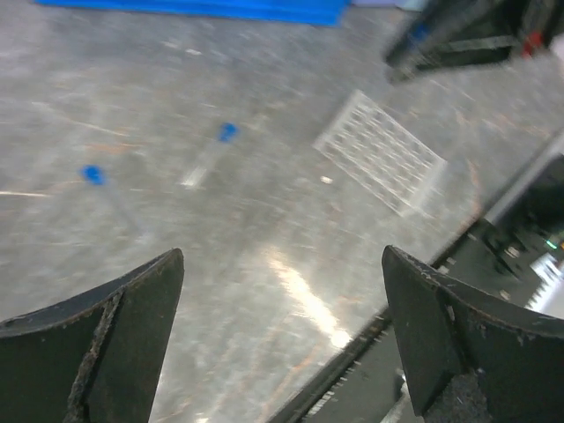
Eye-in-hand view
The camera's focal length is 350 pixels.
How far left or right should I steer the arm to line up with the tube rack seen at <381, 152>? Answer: About 4.5 inches to the right.
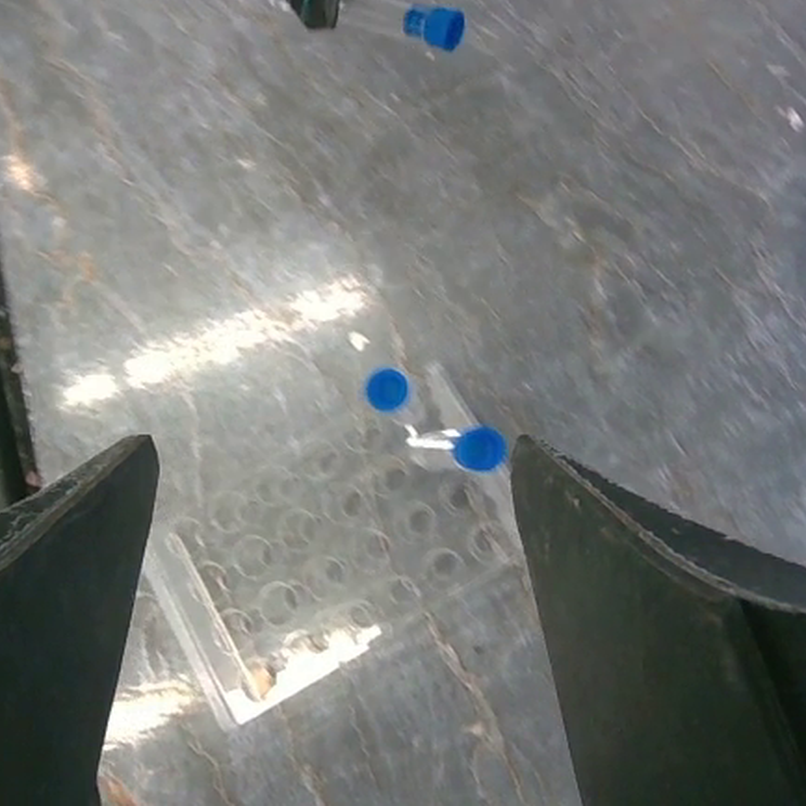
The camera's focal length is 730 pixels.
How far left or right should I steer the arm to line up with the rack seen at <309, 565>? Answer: About 0.4 inches to the left.
